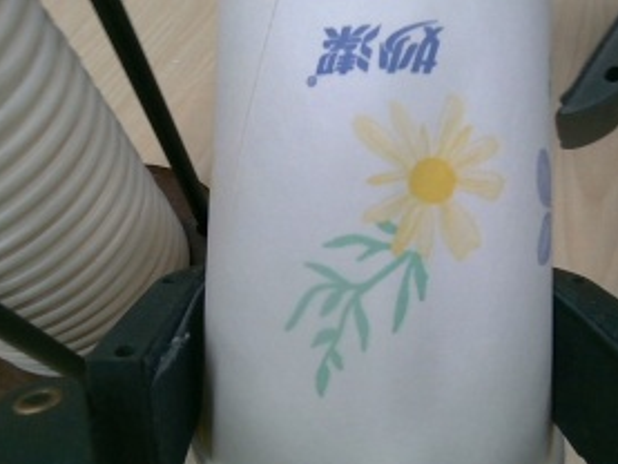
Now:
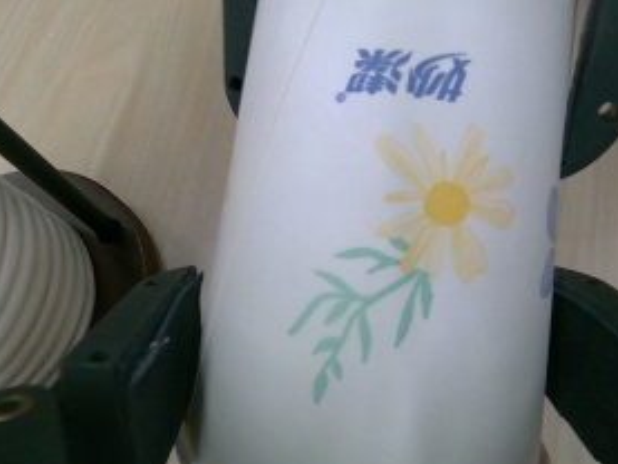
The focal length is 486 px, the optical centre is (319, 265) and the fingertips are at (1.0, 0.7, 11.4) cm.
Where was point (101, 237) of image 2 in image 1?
[199, 228]
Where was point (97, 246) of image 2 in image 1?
[194, 235]
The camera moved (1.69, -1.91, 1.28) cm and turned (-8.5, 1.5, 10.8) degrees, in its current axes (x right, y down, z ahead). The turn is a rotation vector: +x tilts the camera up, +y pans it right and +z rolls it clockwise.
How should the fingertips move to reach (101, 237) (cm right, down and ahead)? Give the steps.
In image 1: (199, 228)
Lens distortion: small
With the camera's turn undone = (199, 228) rotated by (8.5, -1.5, -10.8) degrees = (171, 179)
Shift in x = 171 − 101 = 70 px
Pixels from centre = 171 − 319 = -148 px
Depth = (focal length × move right − pixels from centre × move ahead) / shift = (486 × 1.69 − (-148) × 1.28) / 70 = (821.34 − (-189.44)) / 70 = 1010.78 / 70 = 14.4 cm
Right of the camera = (x − centre x) × depth / focal length = (101 − 319) × 14.4 / 486 = -6.5 cm
Down from the camera = (y − centre y) × depth / focal length = (237 − 265) × 14.4 / 486 = -0.8 cm
Offset = (right, down, depth) − fingertips = (-6.5, -0.8, 14.4) − (1.0, 0.7, 11.4) = (-7.5, -1.5, 3.0) cm
Between the fingers? no
